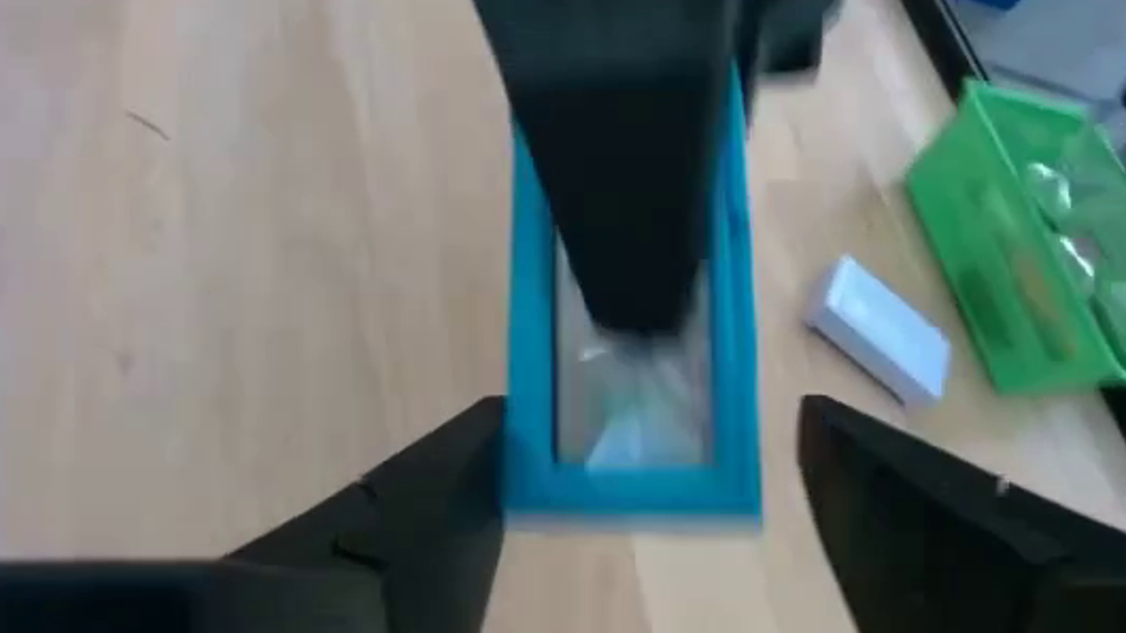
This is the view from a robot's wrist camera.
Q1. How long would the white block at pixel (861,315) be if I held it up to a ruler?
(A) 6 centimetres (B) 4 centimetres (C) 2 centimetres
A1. (A)

